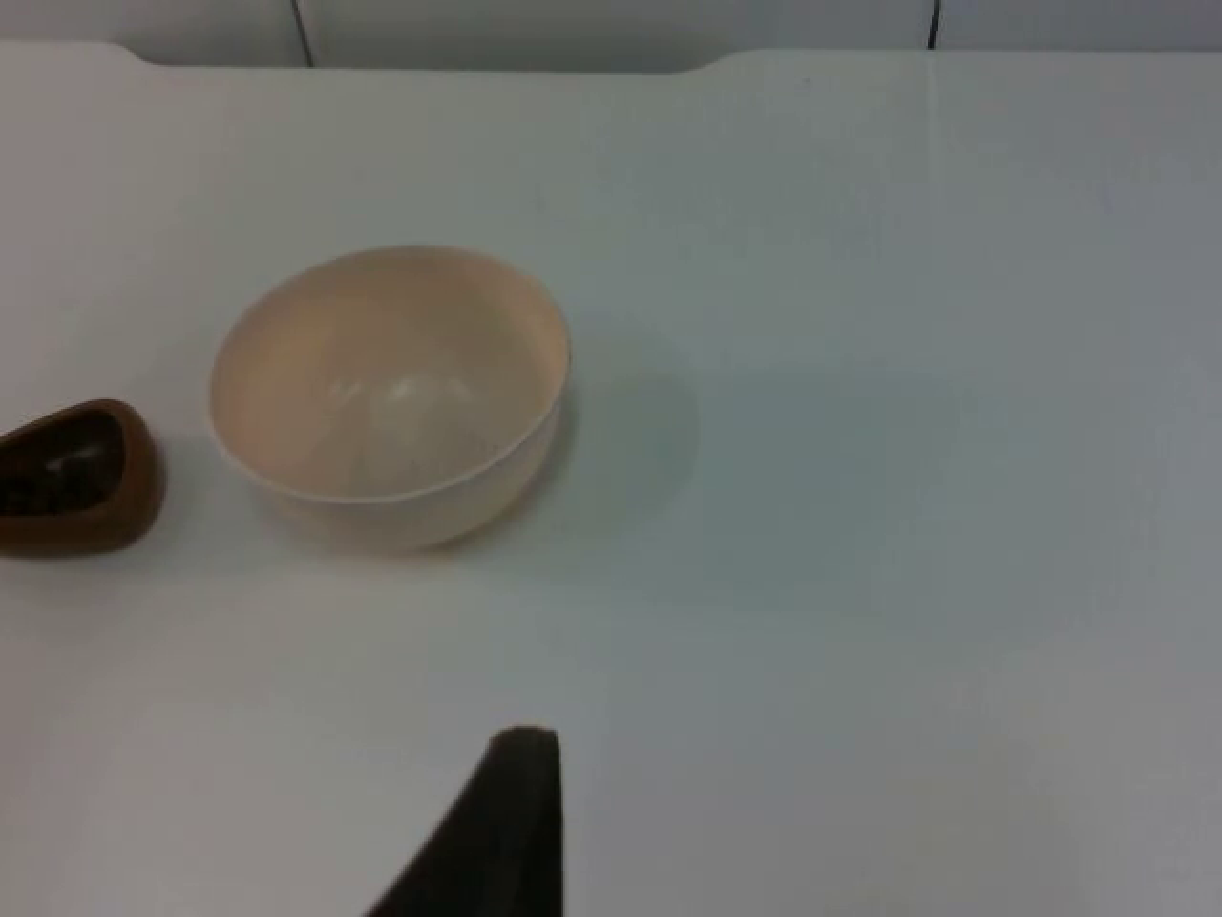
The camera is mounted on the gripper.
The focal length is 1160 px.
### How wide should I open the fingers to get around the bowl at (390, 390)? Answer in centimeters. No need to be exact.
The bowl at (390, 390): about 14 cm.

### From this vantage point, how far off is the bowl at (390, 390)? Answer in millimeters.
About 543 mm from the camera.

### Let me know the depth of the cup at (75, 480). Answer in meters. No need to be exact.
About 0.51 m.

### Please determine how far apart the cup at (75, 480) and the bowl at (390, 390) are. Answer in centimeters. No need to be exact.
Somewhere around 14 cm.

